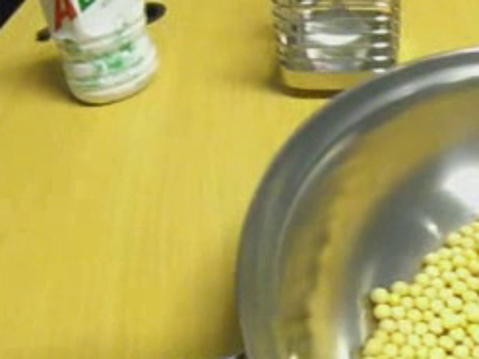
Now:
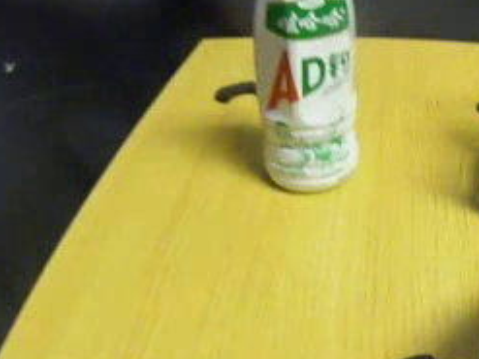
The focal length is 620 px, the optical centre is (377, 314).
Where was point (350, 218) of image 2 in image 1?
[150, 119]
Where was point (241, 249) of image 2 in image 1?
[44, 164]
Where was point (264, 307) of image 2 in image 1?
[60, 211]
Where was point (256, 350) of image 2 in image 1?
[51, 250]
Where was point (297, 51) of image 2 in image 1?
out of view
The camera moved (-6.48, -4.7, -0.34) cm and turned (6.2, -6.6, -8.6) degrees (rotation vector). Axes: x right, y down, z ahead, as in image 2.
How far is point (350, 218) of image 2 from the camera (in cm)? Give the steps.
Match in image 1: (150, 119)
Lens distortion: too large to triangulate
Estimated depth ≈ 37.9 cm
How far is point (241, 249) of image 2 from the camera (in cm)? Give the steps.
Match in image 1: (44, 164)
Lens distortion: too large to triangulate
Estimated depth ≈ 35.4 cm
